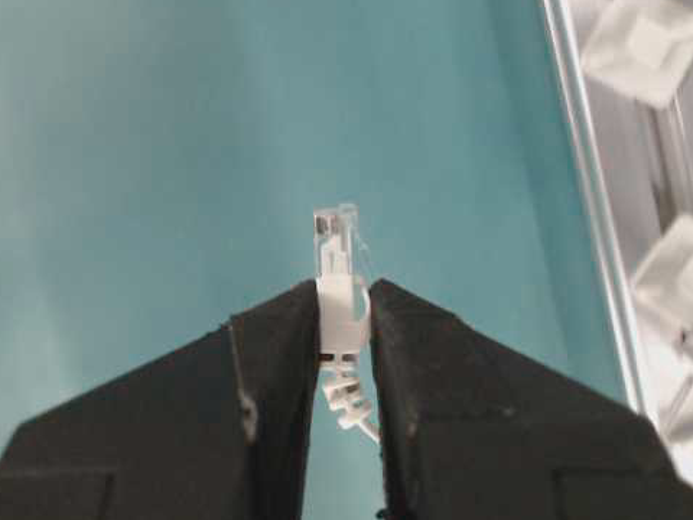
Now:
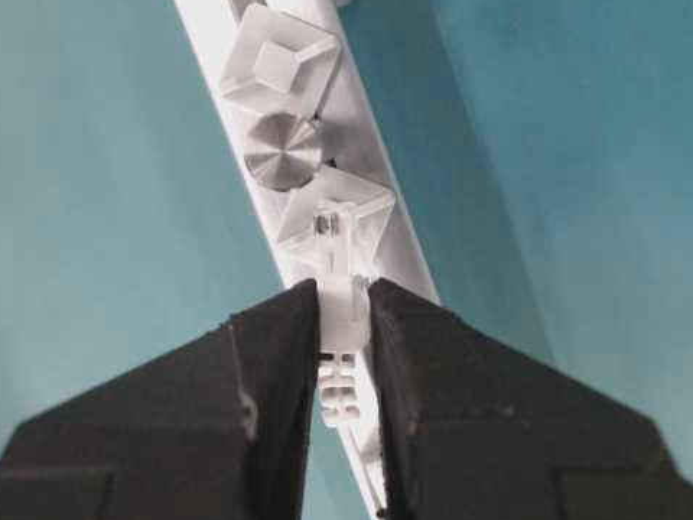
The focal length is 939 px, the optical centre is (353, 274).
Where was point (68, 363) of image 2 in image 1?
[328, 180]
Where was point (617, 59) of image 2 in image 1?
out of view
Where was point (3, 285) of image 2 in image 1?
[275, 96]
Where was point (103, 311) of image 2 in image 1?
[368, 132]
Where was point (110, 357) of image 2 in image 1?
[369, 178]
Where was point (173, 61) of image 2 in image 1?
out of view
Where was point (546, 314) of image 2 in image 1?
out of view
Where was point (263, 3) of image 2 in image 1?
out of view
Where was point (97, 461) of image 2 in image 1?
on the gripper
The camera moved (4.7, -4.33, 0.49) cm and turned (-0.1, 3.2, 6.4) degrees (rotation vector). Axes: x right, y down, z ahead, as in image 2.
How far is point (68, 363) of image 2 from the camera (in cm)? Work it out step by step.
Match in image 1: (328, 180)
Lens distortion: small
With the camera's turn undone = (328, 180) rotated by (0.1, -3.2, -6.4) degrees = (265, 184)
Parallax in x = 265 - 68 = 197 px
Pixels from centre = 265 - 353 = -88 px
Depth = (focal length * move right - pixels from centre * move ahead) / parallax = (939 * 4.7 - (-88) * 0.49) / 197 = (4413.3 - (-43.12)) / 197 = 4456.42 / 197 = 22.6 cm
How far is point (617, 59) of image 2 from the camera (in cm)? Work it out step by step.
Match in image 1: out of view, so can't triangulate
Depth by eye ≈ 21.7 cm
